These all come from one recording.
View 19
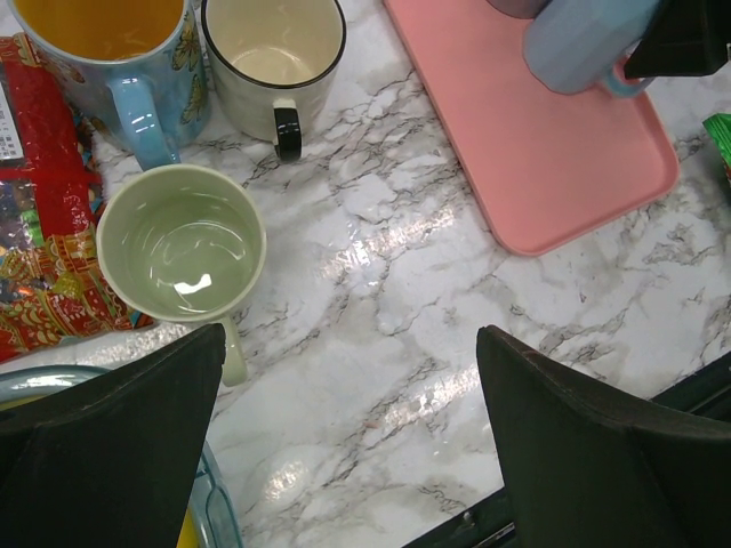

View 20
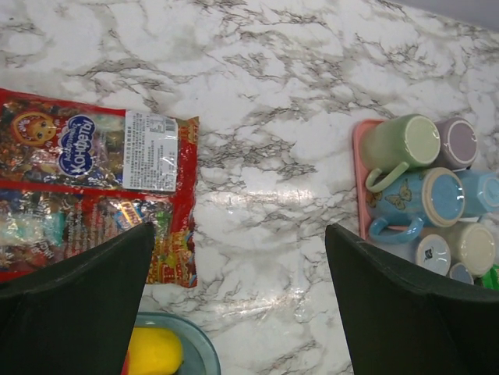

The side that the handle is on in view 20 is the right.
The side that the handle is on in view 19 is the left.
